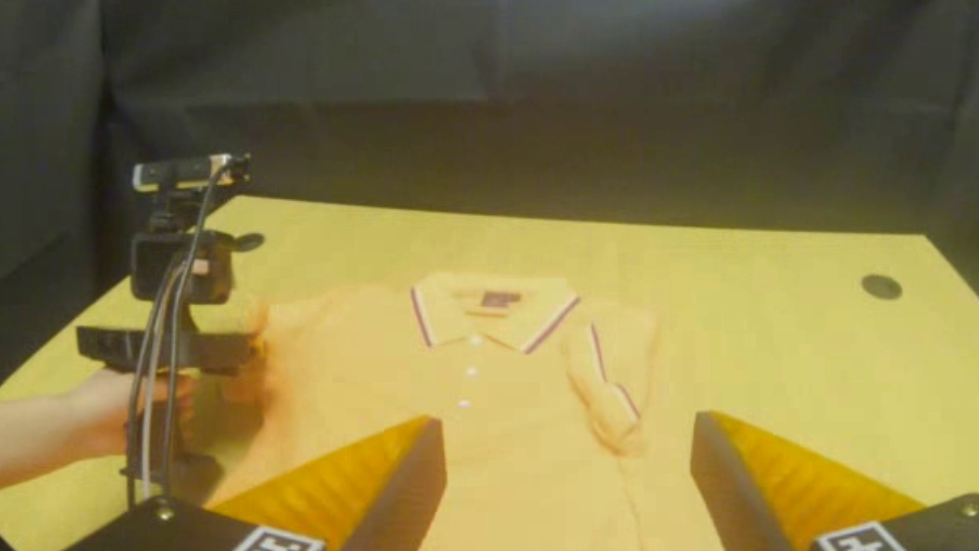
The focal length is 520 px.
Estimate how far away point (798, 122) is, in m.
0.625
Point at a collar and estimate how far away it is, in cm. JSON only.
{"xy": [534, 298], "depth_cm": 53.5}
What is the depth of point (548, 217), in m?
0.729
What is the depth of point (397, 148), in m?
0.718
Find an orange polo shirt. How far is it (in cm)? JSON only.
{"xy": [525, 538], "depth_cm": 28.1}
